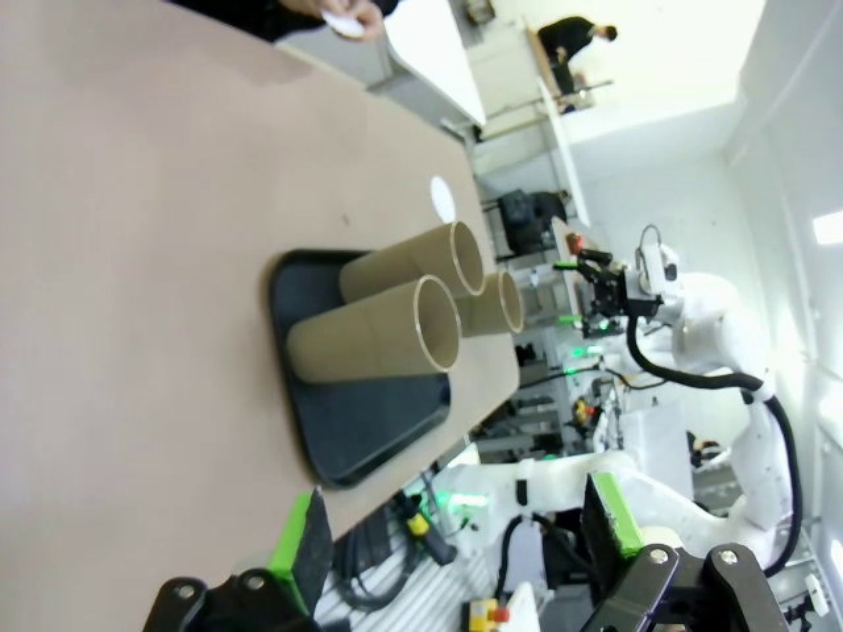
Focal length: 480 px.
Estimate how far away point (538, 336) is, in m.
2.62
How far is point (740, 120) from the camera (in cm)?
335.2
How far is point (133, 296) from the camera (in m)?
0.33
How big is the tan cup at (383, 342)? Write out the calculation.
Physical span ≈ 16.8 cm
Endpoints: (297, 374), (456, 316)
Apparent span = sqrt((456 - 297)^2 + (374 - 316)^2) = 169 px
